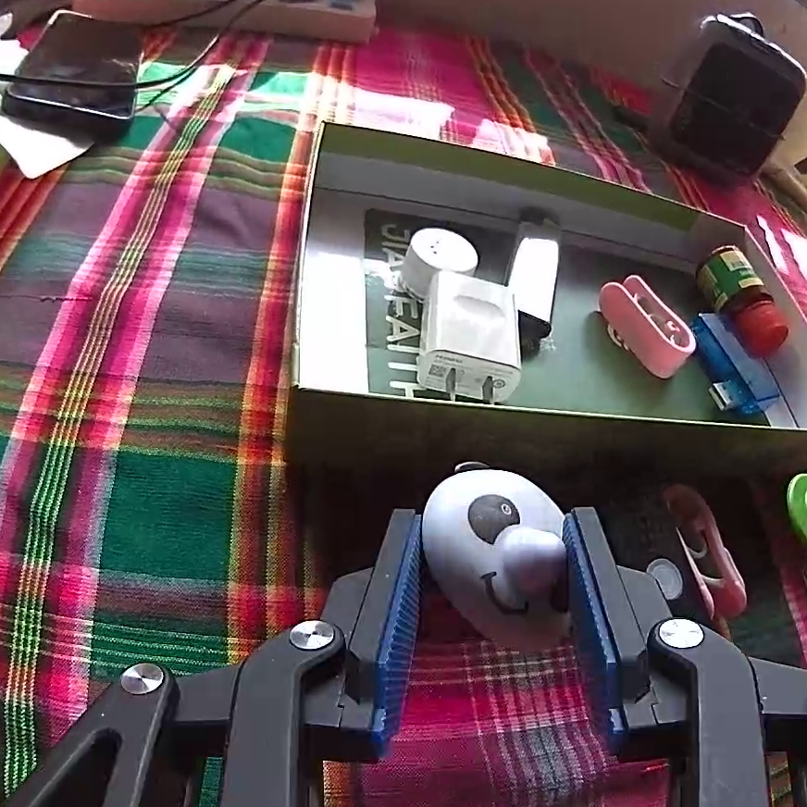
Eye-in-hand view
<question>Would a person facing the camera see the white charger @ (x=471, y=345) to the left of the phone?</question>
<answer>yes</answer>
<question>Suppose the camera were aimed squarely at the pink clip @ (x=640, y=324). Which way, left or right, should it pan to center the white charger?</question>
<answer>left</answer>
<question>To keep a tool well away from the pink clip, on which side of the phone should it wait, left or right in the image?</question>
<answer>left</answer>
